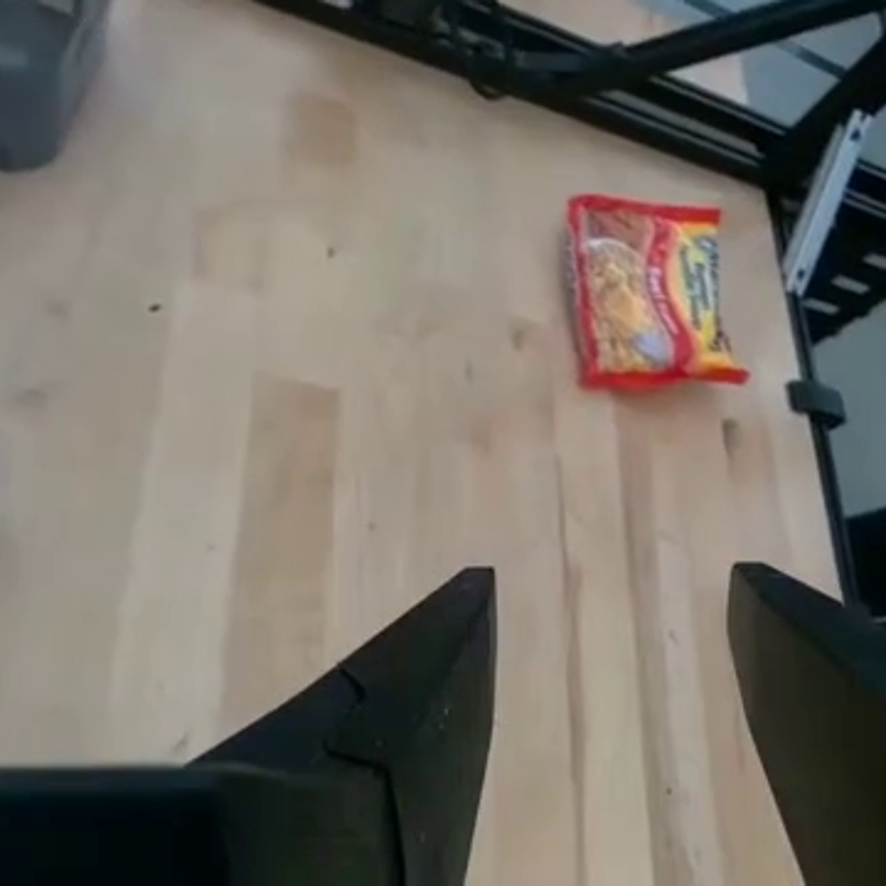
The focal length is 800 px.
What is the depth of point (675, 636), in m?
0.499
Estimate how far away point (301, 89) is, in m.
0.530
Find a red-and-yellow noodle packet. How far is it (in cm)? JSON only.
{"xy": [643, 244], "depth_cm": 56.4}
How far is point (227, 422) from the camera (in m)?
0.423
